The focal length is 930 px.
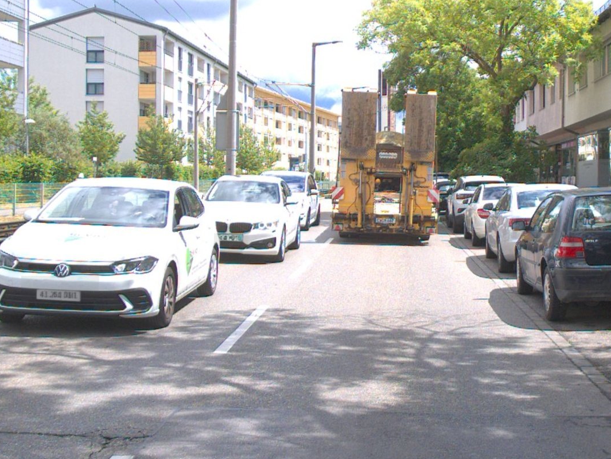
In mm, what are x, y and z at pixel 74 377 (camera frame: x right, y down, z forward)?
(-1730, 1060, 7274)

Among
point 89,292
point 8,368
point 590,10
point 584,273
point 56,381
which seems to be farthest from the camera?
point 590,10

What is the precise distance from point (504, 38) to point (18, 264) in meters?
23.4

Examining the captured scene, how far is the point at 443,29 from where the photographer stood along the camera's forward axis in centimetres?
3067

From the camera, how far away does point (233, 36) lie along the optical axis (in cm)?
3114

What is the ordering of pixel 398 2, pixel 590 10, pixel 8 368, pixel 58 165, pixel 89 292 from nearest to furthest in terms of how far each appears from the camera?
1. pixel 8 368
2. pixel 89 292
3. pixel 590 10
4. pixel 398 2
5. pixel 58 165

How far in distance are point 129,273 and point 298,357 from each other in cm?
211

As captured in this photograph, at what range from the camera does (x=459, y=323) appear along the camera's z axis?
34.1 feet

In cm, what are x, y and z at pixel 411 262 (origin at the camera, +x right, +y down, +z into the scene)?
(205, 60, 1782)

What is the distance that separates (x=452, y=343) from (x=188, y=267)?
3099 millimetres

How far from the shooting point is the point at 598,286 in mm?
9847

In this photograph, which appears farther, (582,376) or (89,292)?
(89,292)

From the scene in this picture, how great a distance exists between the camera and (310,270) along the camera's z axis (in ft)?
51.9

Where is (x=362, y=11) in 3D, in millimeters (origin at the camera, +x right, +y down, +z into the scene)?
(1821, -6682, 29606)

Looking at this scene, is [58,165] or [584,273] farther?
[58,165]

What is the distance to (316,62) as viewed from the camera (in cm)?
5984

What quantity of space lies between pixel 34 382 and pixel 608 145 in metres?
31.4

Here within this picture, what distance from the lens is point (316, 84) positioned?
59910 millimetres

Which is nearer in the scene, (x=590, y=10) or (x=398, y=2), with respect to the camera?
(x=590, y=10)

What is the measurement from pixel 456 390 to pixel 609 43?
27.8 m

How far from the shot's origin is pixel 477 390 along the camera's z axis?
23.0 ft

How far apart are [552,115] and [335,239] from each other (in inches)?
904

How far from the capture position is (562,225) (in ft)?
33.7
